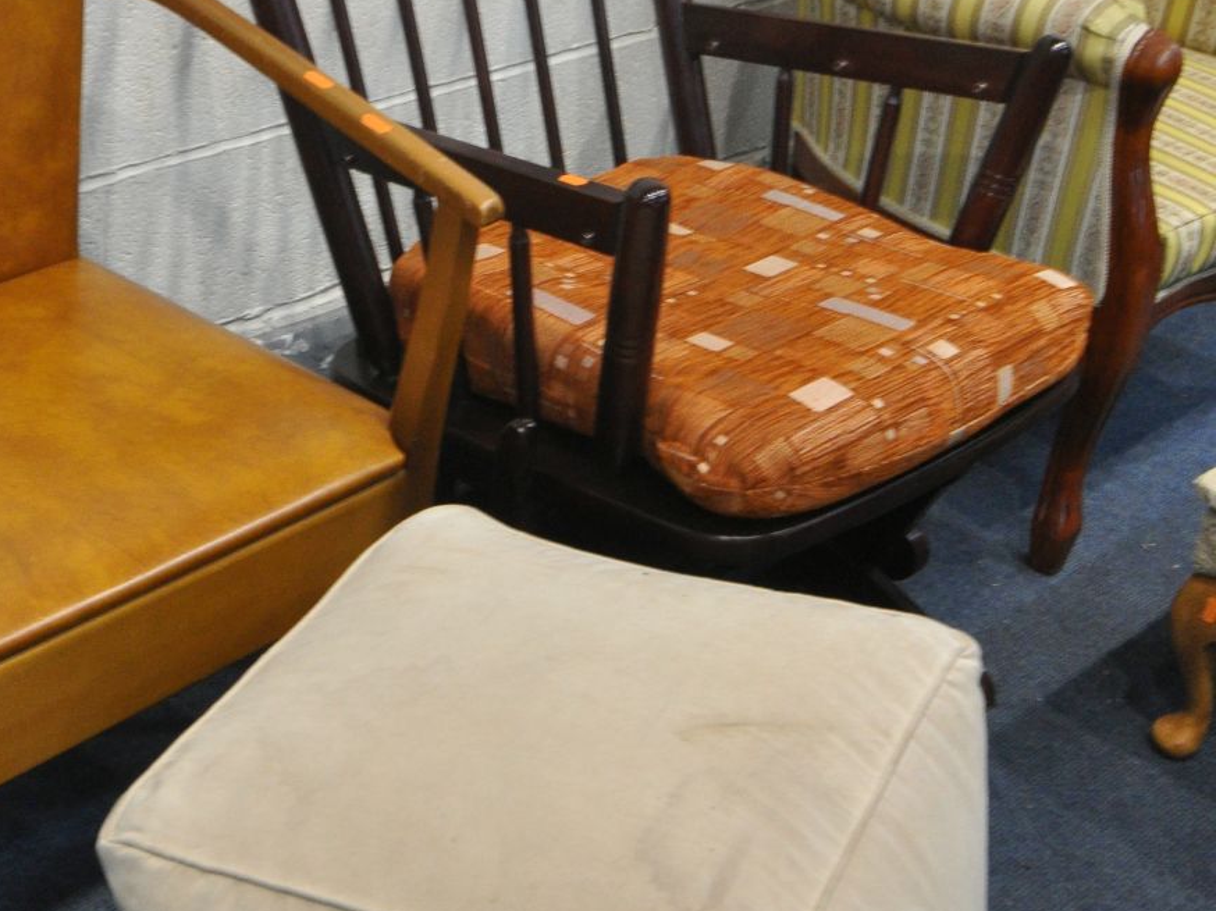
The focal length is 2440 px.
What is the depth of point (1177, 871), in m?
1.890
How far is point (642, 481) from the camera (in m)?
1.804
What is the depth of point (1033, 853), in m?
1.903
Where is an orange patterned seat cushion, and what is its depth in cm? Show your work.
Pixel: (779, 338)
Endpoints: (397, 309), (1081, 353)
Apparent span = √((1081 − 397)² + (353 − 309)²) = 685 px
Actual span ≈ 52.1 cm
Depth = focal length × actual span ÷ apparent span = 2440 × 52.1 ÷ 685 = 185.6 cm
